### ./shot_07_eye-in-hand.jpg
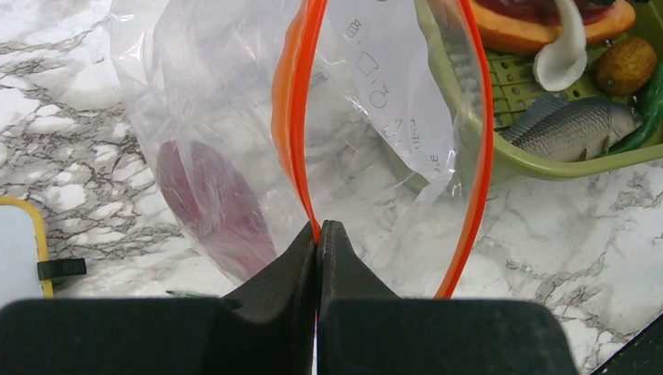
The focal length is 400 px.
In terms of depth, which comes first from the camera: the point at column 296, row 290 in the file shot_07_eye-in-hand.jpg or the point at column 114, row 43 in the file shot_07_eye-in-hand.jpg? The point at column 296, row 290 in the file shot_07_eye-in-hand.jpg.
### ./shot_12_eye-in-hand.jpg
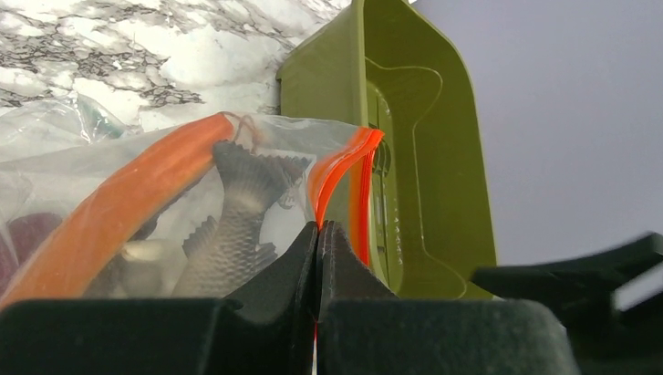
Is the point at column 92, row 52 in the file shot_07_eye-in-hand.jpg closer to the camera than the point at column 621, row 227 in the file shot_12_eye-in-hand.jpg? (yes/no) Yes.
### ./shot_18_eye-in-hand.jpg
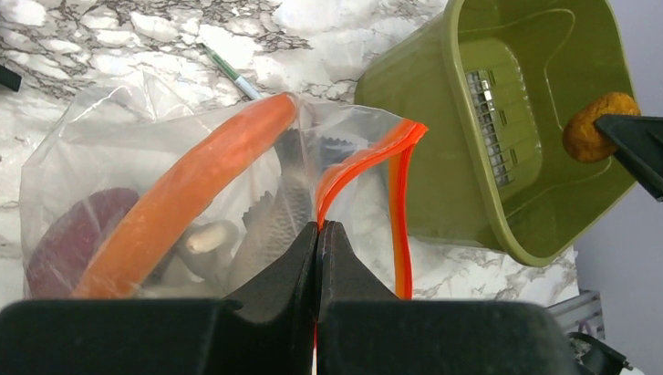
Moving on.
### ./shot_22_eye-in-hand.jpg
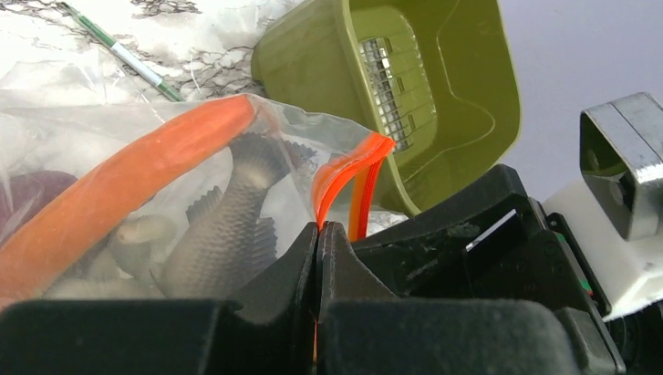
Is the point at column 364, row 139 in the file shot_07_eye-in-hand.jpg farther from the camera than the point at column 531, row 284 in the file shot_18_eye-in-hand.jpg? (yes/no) No.
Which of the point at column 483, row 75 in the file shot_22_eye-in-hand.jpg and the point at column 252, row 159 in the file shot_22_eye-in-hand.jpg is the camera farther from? The point at column 483, row 75 in the file shot_22_eye-in-hand.jpg.
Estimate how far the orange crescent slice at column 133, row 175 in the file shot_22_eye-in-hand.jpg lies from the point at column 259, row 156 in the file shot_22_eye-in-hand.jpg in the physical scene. Approximately 6.9 cm.
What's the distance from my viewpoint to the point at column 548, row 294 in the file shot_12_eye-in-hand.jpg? Approximately 27.0 cm.
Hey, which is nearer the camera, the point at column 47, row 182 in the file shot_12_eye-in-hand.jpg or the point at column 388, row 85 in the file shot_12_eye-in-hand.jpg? The point at column 47, row 182 in the file shot_12_eye-in-hand.jpg.
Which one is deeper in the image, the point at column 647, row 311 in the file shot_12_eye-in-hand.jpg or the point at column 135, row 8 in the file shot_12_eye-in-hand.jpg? The point at column 135, row 8 in the file shot_12_eye-in-hand.jpg.
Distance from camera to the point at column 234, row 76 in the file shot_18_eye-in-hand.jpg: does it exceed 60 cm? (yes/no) No.
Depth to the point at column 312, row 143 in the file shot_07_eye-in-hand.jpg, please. Approximately 38.1 cm.
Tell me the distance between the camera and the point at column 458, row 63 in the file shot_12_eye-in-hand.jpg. Approximately 58.2 cm.
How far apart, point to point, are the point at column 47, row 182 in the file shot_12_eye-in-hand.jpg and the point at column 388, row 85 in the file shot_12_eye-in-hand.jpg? Approximately 49.0 cm.
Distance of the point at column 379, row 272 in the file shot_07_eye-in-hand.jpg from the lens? Approximately 35.9 cm.
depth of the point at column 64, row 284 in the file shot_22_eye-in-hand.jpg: Approximately 22.9 cm.
